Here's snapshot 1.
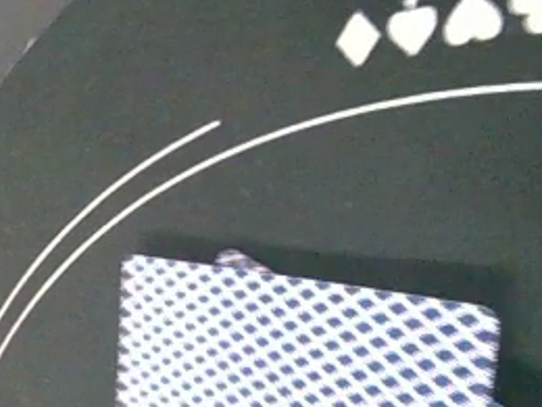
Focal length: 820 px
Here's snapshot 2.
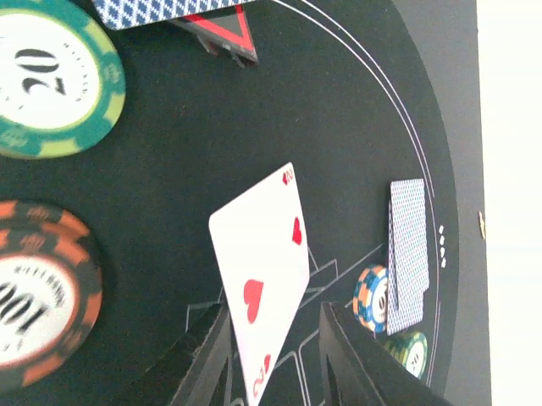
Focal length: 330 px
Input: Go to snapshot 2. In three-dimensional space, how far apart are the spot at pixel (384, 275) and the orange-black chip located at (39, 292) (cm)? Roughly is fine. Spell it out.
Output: Eighteen centimetres
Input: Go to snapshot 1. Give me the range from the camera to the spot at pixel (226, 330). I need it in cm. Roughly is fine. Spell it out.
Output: Seventeen centimetres
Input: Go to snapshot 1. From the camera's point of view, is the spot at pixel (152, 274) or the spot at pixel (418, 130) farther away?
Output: The spot at pixel (152, 274)
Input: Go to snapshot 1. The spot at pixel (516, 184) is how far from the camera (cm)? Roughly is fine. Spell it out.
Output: Fourteen centimetres
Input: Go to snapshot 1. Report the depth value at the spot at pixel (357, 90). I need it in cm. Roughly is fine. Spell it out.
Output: Fifteen centimetres
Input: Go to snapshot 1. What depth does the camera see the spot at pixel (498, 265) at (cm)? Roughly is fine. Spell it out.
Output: Fourteen centimetres
